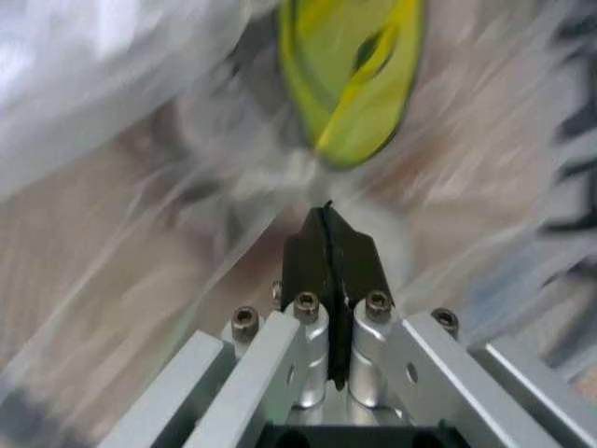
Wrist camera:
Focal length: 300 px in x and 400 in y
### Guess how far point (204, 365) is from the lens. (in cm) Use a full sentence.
Measured from the camera, point (204, 365) is 7.0 centimeters away.

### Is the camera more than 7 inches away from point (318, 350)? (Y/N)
N

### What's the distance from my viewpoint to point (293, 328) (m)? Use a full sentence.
Point (293, 328) sits 0.076 meters from the camera.

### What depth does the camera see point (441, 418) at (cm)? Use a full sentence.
The depth of point (441, 418) is 6.6 centimeters.

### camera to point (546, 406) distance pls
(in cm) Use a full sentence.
Relative to the camera, point (546, 406) sits at a depth of 6.2 centimeters.

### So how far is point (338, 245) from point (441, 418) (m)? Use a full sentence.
A string stretched from point (338, 245) to point (441, 418) would measure 0.058 meters.

